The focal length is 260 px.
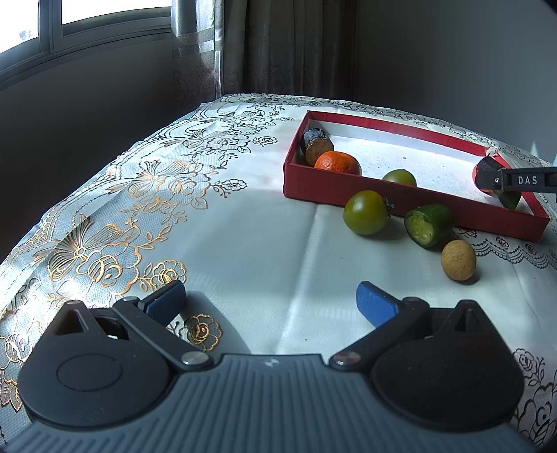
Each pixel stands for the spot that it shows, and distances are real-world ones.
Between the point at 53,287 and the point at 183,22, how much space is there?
712 millimetres

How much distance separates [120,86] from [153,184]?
528 mm

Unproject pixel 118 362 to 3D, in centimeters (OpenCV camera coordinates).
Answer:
(-4.0, 3.7, 5.2)

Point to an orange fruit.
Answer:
(474,175)

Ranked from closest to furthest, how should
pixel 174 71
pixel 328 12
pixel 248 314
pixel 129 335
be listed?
pixel 129 335, pixel 248 314, pixel 174 71, pixel 328 12

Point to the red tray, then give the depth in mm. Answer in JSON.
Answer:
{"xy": [410, 204], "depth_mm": 196}

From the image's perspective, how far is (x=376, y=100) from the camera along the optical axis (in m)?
1.11

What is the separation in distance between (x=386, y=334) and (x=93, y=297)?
169 millimetres

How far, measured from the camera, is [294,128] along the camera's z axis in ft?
1.24

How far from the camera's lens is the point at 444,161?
0.31 m

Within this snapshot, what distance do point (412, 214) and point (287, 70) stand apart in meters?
0.74

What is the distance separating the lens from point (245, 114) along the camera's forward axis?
17.37 inches

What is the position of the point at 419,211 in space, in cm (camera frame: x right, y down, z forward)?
(11.3, -0.8, 17.4)

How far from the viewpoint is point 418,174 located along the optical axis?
0.27 m

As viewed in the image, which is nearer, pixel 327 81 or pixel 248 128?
pixel 248 128

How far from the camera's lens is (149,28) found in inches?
20.29

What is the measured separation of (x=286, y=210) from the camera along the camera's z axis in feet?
0.71

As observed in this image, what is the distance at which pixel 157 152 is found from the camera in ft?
1.03

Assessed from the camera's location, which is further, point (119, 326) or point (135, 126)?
point (135, 126)
